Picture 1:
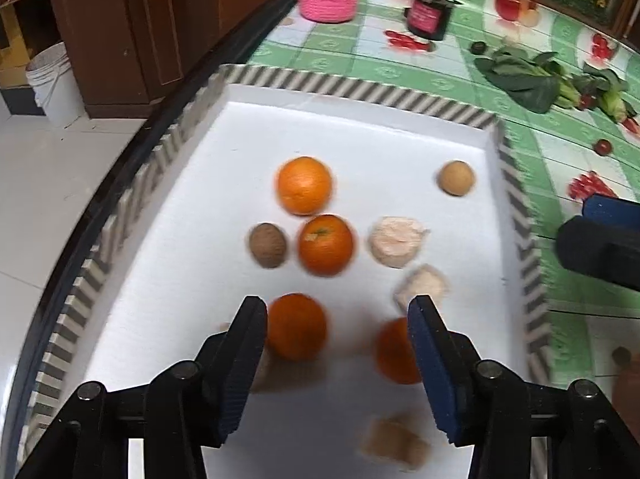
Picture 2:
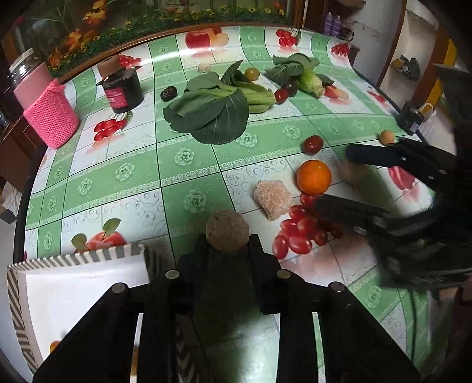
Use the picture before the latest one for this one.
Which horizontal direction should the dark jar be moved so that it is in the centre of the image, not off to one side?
left

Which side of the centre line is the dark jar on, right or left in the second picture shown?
left

